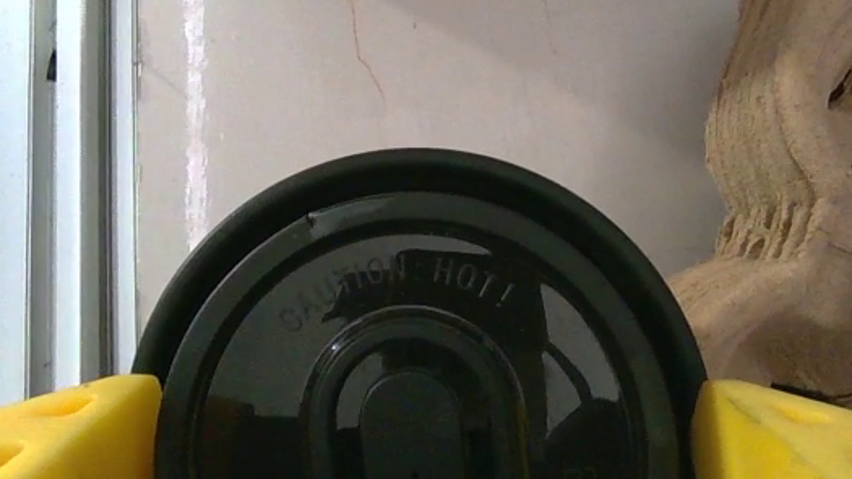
### Q: lateral offset of the takeout coffee at (416, 343) from the end effector's fingertips. Reply in plain English.
0.002 m to the left, more or less.

### Quick one: in the hand's frame, is the takeout coffee at (416, 343) up or down from the tool line, and how far? Reply in plain English.
It's 0.013 m up.

